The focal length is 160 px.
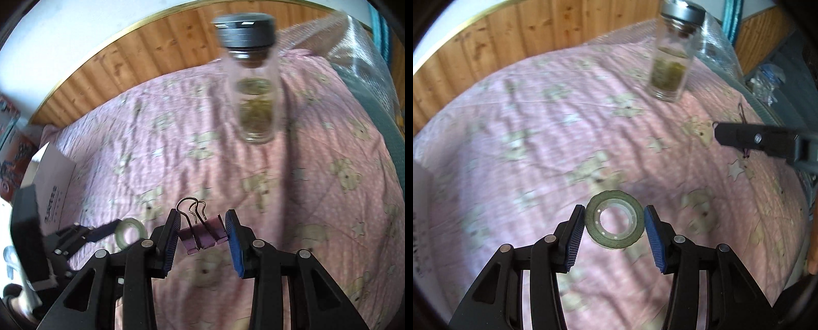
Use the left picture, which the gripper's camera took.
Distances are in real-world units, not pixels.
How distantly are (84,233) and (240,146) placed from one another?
0.264 m

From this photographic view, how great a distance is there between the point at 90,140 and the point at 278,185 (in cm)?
52.5

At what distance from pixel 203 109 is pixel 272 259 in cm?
30.3

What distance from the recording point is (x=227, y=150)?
248mm

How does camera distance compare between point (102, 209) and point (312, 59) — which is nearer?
point (102, 209)

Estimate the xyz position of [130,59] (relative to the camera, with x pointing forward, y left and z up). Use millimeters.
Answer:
(411, 241, 360)

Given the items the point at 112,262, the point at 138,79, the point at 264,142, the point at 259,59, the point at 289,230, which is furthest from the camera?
the point at 138,79

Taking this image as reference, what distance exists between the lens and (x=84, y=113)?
0.580 m

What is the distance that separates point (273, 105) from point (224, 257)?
0.206 meters

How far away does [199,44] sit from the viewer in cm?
38.7

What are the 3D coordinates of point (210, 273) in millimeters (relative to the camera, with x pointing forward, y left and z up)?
(160, -11, -132)

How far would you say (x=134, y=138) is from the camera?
0.337 metres

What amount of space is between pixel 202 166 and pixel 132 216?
142 mm

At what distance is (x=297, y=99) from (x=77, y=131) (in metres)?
0.774

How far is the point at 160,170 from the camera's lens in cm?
26.5

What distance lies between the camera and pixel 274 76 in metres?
0.156

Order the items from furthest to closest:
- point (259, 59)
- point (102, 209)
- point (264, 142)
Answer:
1. point (102, 209)
2. point (264, 142)
3. point (259, 59)

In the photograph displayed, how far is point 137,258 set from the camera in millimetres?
63

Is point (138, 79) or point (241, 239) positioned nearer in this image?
point (241, 239)

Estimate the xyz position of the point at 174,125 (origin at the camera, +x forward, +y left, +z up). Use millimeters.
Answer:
(317, 57, 82)

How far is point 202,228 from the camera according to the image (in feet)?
0.365

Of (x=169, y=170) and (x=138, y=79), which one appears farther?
(x=138, y=79)

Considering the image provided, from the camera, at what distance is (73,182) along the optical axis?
337mm
